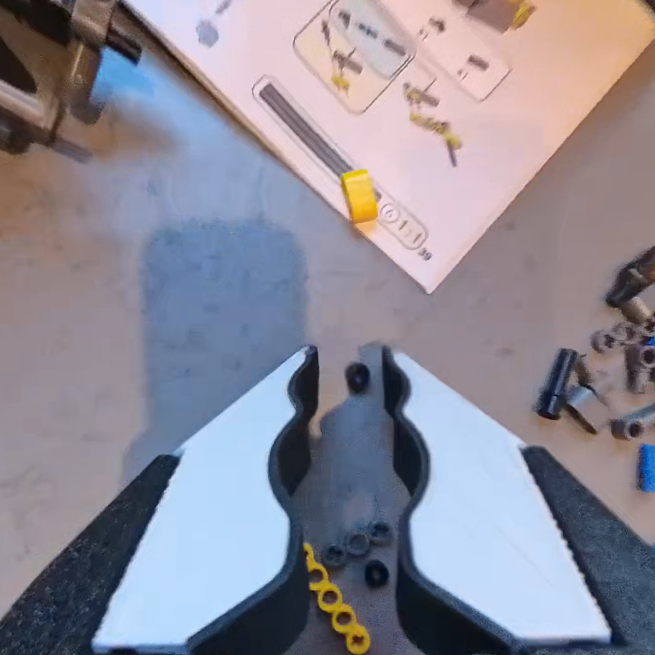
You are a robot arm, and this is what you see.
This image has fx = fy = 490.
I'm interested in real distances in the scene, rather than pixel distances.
From pixel (500,137) to pixel (241,441) it is 13.7 centimeters.
The distance between the lens and pixel (495,415) is 15.6 centimeters.
The segment joining pixel (457,256) and pixel (49,249) has a length of 12.7 centimeters.
The segment joining pixel (277,20) and pixel (495,415) has a length of 14.0 centimeters.
